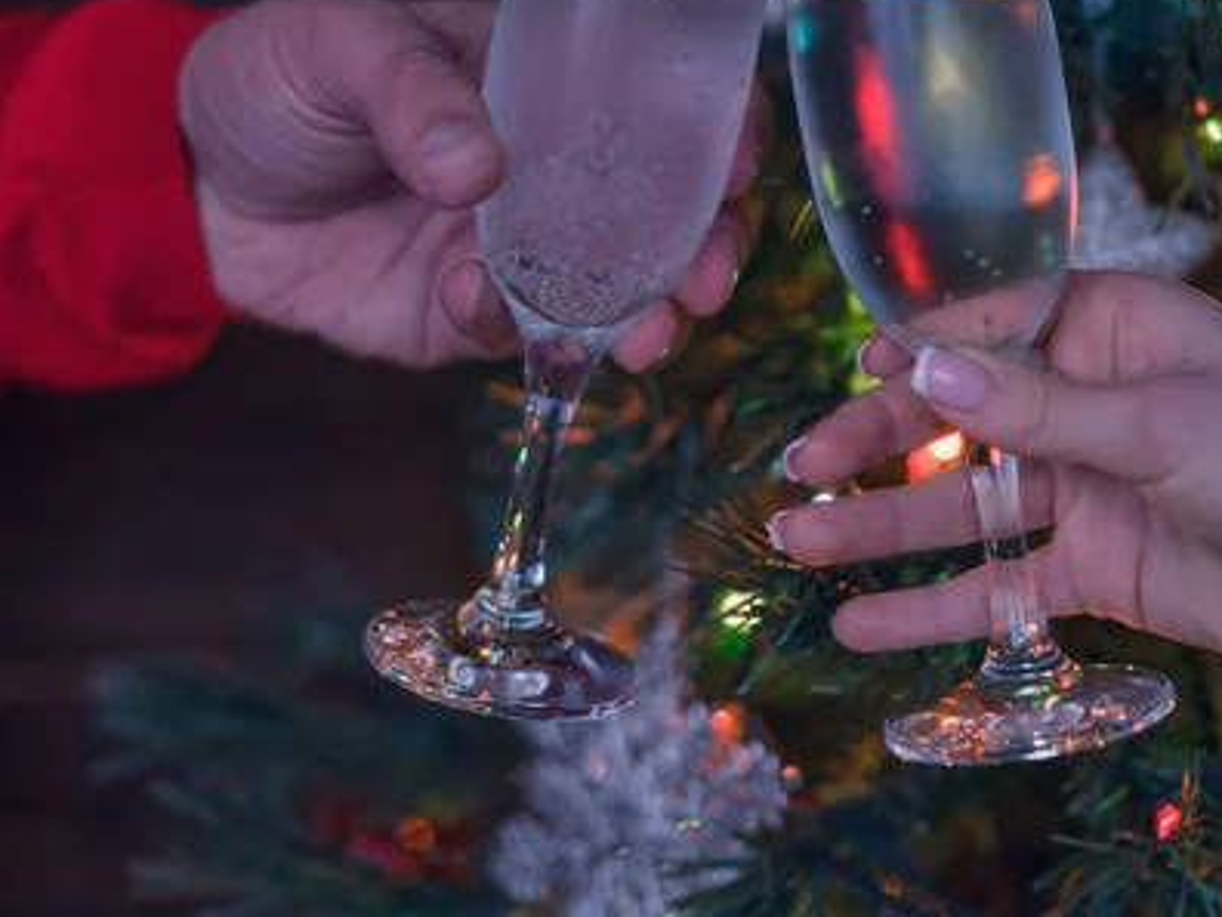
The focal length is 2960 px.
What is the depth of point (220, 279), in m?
0.809
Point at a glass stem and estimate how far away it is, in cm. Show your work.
Pixel: (532, 498)
Edge pixels: (501, 643), (566, 338)
Size in pixels = √((566 - 501)² + (643 - 338)²) = 312 px
Real size ≈ 6.9 cm
Distance = focal length · real size / size in pixels = 2960 · 6.9 / 312 = 65.5 cm
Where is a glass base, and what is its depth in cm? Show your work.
Pixel: (1032, 714)
Edge pixels: (887, 739), (1177, 693)
Size in pixels = √((1177 - 887)² + (739 - 693)²) = 294 px
Real size ≈ 6.0 cm
Distance = focal length · real size / size in pixels = 2960 · 6.0 / 294 = 60.4 cm
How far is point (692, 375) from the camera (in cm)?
69.5
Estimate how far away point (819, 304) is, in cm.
68.9
